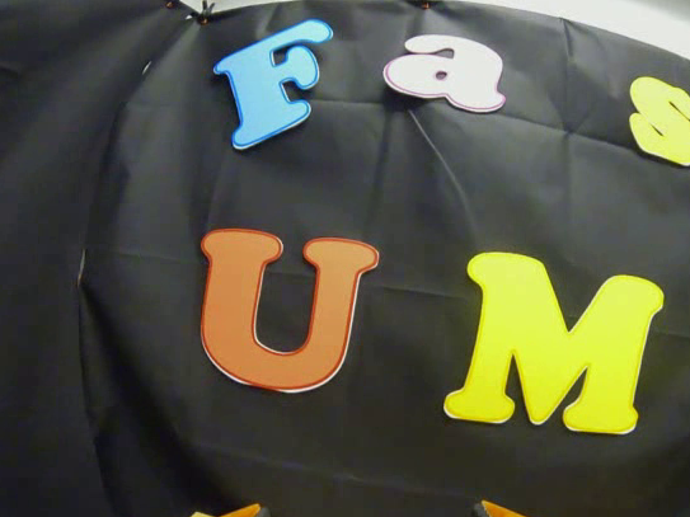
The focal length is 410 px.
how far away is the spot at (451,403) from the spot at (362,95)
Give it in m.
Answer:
~0.461 m.
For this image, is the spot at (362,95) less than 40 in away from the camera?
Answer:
Yes.
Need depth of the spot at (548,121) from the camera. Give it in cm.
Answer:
~47.8 cm.
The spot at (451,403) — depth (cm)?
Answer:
~42.1 cm.
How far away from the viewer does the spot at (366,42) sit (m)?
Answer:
~0.537 m.
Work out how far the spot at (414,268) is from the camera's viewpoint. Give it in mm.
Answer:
~462 mm.
